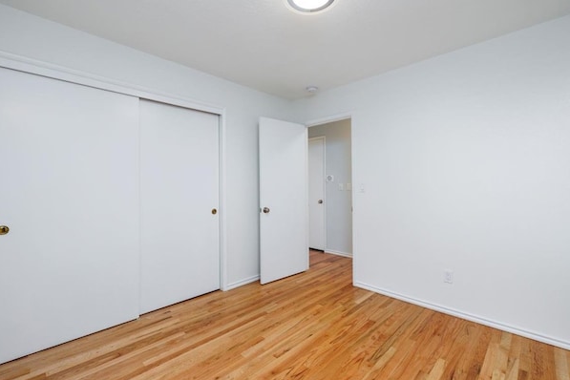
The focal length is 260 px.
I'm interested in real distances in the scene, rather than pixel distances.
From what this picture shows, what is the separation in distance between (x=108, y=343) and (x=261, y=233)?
1.74m

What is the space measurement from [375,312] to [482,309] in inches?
35.8

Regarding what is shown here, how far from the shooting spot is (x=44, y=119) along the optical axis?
1955 millimetres

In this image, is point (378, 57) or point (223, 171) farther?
point (223, 171)

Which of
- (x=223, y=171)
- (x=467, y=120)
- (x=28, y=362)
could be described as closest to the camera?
(x=28, y=362)

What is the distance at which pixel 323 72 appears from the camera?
2838mm

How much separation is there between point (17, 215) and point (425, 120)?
3509mm

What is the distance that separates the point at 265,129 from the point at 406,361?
2.67 metres

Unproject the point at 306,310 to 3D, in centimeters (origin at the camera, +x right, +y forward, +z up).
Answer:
(21, 254, -118)

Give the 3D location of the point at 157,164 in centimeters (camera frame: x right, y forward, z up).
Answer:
(-126, 257, 25)

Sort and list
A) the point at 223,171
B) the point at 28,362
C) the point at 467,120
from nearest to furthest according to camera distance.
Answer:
the point at 28,362, the point at 467,120, the point at 223,171

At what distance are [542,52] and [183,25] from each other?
2.80 metres

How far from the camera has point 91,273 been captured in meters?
2.16

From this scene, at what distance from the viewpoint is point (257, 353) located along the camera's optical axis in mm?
1899

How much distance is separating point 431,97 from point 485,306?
1989 millimetres

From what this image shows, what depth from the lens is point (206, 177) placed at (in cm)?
293

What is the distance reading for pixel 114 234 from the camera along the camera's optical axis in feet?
7.46

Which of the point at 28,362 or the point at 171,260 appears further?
the point at 171,260

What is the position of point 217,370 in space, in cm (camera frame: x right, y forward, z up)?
(-45, 173, -120)

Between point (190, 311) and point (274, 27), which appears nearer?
point (274, 27)

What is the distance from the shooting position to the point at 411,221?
8.87 ft

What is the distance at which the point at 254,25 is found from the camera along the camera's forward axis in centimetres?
200

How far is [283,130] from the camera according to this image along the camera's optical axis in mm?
3430
